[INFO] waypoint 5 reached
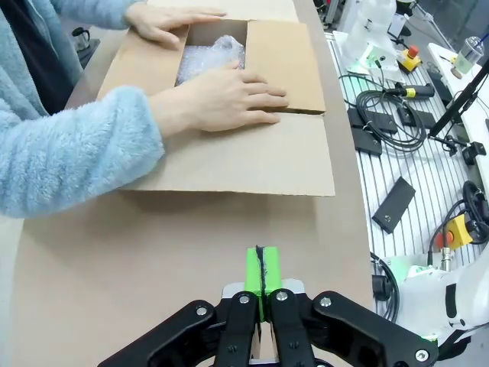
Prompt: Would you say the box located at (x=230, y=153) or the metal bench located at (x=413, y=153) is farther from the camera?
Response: the metal bench

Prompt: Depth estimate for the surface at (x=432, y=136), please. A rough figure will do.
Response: 24in

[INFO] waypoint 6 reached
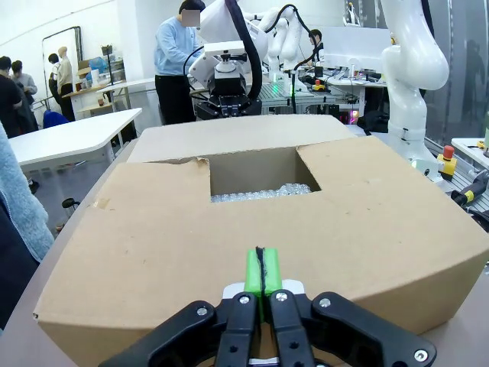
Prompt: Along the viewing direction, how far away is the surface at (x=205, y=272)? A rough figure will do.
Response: 6in

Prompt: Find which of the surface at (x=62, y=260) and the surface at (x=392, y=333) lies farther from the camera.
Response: the surface at (x=62, y=260)

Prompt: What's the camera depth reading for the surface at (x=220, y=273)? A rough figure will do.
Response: 6in

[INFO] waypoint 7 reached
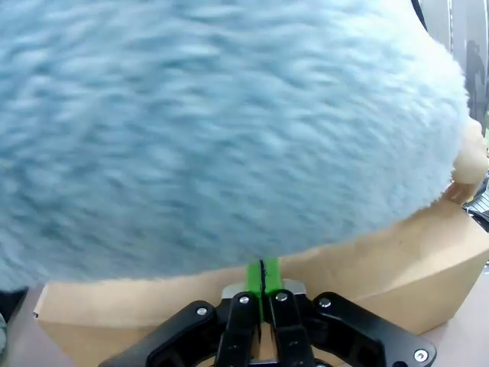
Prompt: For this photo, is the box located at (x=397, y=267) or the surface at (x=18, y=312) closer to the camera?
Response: the box located at (x=397, y=267)

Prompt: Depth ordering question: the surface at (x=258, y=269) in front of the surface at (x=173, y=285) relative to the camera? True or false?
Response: true

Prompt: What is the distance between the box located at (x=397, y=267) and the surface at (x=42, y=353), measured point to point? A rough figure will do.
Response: 13in

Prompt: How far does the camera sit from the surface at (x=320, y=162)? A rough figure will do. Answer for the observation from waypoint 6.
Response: 12in

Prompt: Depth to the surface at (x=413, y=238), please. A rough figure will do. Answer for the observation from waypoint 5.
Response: 23in

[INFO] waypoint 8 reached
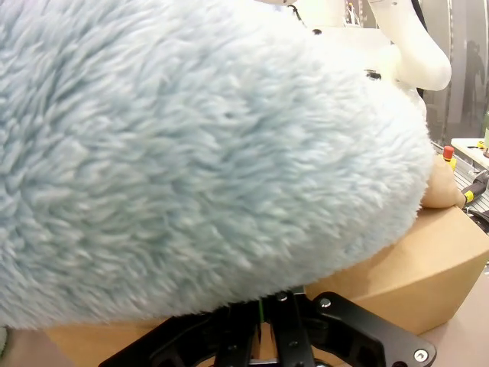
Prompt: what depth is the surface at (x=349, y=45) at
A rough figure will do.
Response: 76in

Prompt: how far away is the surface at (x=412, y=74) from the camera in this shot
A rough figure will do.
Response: 21in

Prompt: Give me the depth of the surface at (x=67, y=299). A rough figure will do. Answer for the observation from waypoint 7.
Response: 6in

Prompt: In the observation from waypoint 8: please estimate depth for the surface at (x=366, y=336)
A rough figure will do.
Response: 3in

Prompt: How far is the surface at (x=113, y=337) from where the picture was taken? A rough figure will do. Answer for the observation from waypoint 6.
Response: 5in

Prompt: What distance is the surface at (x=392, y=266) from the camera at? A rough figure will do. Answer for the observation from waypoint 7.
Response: 6in

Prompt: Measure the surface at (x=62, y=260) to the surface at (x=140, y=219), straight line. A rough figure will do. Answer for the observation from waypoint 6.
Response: 3in

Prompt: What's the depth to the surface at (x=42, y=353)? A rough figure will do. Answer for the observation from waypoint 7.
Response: 8in

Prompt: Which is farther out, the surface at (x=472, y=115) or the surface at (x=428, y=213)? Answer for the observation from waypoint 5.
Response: the surface at (x=472, y=115)

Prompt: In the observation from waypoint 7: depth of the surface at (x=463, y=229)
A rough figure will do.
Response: 7in

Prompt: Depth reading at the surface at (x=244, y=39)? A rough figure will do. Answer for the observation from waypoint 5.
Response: 21in

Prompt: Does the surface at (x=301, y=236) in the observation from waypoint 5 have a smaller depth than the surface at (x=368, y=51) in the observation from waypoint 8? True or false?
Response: true

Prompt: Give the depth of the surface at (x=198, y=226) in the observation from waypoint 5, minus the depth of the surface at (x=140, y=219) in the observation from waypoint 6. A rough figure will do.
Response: 7in

